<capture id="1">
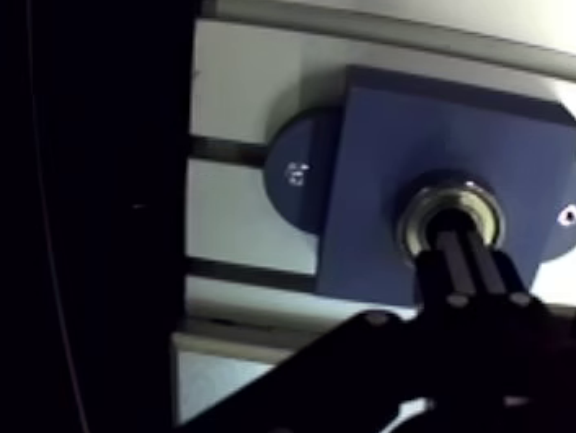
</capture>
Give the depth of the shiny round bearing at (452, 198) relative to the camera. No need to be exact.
The camera is 0.18 meters from the shiny round bearing at (452, 198).
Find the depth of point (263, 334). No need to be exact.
Maybe 0.25 meters.
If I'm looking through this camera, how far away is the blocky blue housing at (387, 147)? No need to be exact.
It's about 0.18 meters away.
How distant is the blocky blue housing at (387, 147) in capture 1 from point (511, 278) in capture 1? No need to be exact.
Roughly 0.06 meters.
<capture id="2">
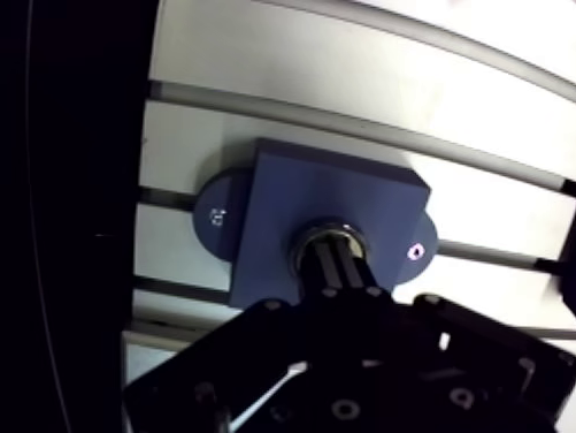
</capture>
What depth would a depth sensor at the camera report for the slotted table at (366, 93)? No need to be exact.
Estimated at 0.19 meters.
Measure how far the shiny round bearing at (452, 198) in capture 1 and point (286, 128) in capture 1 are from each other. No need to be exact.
Looks like 0.06 meters.
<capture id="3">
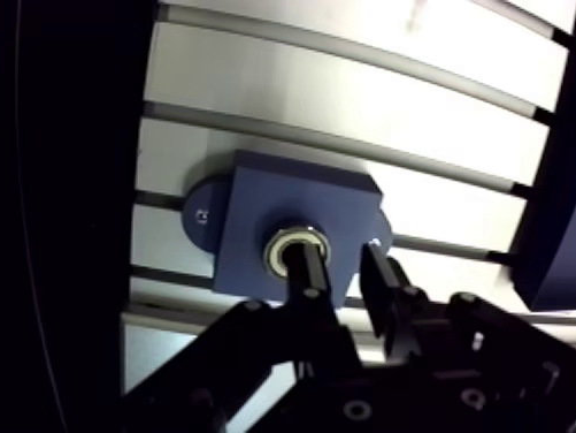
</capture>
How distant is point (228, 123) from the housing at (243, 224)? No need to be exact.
About 0.05 meters, straight-line.
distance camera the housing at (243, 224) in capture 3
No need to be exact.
About 0.22 meters.
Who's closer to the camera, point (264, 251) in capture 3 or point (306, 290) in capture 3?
Point (306, 290) in capture 3 is nearer.
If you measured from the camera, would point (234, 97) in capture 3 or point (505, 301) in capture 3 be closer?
Point (234, 97) in capture 3 sits closer.
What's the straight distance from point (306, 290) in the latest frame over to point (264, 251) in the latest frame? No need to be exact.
About 0.09 meters.
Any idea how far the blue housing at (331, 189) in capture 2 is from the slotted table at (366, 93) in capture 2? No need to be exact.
0.05 meters or so.
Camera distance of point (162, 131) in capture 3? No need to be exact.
Somewhere near 0.22 meters.
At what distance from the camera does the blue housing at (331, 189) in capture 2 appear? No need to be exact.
Around 0.18 meters.
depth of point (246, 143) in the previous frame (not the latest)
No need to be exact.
Maybe 0.19 meters.
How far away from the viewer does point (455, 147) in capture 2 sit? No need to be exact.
Close to 0.21 meters.
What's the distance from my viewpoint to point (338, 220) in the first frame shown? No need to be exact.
Around 0.20 meters.
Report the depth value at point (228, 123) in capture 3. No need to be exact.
That's 0.22 meters.
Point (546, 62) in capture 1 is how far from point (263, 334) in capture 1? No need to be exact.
Around 0.15 meters.
